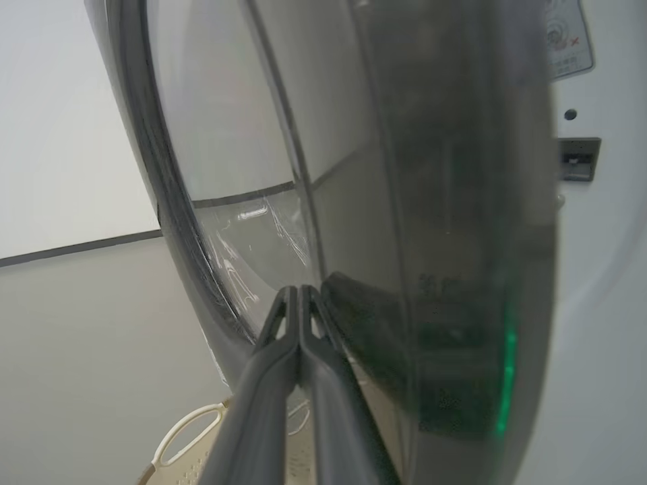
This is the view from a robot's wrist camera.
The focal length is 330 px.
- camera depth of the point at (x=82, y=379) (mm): 694
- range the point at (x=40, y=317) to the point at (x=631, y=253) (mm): 1322
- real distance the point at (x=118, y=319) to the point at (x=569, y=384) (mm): 1035
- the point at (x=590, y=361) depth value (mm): 180
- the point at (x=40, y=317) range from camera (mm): 939
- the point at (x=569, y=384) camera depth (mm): 191
